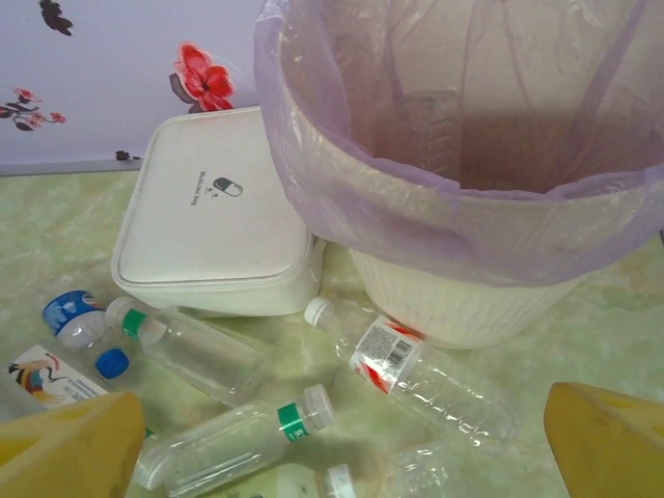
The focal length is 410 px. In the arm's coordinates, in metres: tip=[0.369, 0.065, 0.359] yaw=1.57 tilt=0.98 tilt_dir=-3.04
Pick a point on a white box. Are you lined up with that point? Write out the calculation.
White box: pixel (213, 241)
Going straight down, the gripper lands at: (400, 470)
Gap right in the image ~ -0.173 m
Gap up in the image ~ 0.217 m
Image right, in the arm's axes = (cos(yaw), sin(yaw)) = (cos(1.57), sin(1.57)) = (0.001, 1.000)
Image up, in the arm's axes = (-sin(yaw), cos(yaw)) = (-1.000, 0.001)
Move = gap right * image right + gap up * image up = -0.173 * (0.001, 1.000) + 0.217 * (-1.000, 0.001) = (-0.217, -0.173) m
New position = tip + move = (0.369, 0.065) + (-0.217, -0.173) = (0.152, -0.108) m
Length of the move = sqrt((-0.217)**2 + (-0.173)**2) = 0.278 m
Lined up (within 0.02 m)? 0.278 >= 0.02, so no
